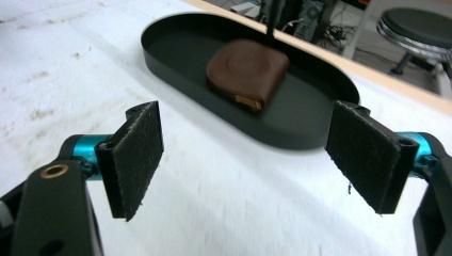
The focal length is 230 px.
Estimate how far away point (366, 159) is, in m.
0.09
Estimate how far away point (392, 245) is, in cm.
18.0
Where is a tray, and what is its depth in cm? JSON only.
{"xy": [176, 59], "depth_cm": 33.0}
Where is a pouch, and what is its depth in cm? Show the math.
Pixel: (247, 69)
Edge pixels: (215, 53), (276, 87)
Apparent span = √((276 - 215)² + (87 - 53)²) = 70 px
Real span ≈ 8.8 cm
Distance = focal length × real span / apparent span = 230 × 8.8 / 70 = 28.9 cm
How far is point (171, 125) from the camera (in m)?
0.24
